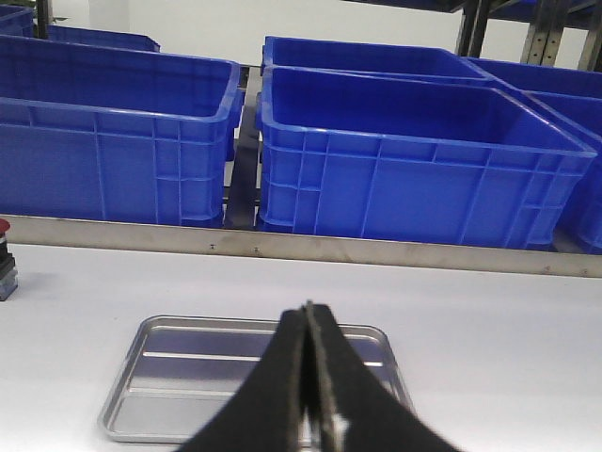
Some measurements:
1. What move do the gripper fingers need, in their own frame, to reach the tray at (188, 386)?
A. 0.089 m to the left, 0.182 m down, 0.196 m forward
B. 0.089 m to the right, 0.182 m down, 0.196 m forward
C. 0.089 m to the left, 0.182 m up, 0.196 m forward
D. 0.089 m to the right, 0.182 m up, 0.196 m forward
A. 0.089 m to the left, 0.182 m down, 0.196 m forward
